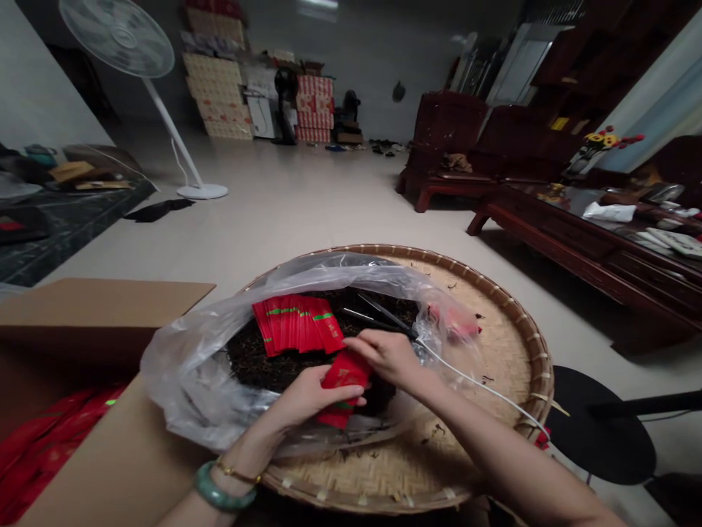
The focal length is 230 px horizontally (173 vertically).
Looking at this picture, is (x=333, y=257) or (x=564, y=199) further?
(x=564, y=199)

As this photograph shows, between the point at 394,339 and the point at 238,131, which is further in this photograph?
the point at 238,131

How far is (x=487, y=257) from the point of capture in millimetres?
1437

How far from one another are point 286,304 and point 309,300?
0.047m

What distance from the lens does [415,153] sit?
2023mm

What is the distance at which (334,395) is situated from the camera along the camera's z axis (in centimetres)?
29.3

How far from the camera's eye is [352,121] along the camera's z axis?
4.447m

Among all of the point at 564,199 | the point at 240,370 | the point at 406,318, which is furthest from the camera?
the point at 564,199

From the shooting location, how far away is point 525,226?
1.271 metres

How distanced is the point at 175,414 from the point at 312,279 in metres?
0.280

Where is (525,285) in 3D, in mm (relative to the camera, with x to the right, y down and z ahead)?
(1067, 178, 1270)

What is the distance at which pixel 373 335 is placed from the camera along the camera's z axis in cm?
30.9

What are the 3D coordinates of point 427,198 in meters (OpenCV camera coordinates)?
(0.660, -0.744, 1.898)

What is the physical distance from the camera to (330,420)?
1.019 ft

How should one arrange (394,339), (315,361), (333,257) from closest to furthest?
(394,339), (315,361), (333,257)

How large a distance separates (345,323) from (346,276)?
0.140 meters

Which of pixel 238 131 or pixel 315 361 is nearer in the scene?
pixel 315 361

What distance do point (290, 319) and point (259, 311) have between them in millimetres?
56

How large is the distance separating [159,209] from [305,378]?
6.295 ft

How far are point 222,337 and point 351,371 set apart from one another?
0.743 feet

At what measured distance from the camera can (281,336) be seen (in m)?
0.403

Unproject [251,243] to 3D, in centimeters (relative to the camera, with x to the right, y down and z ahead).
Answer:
(-57.4, -15.9, 142.3)

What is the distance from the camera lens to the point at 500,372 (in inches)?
17.43
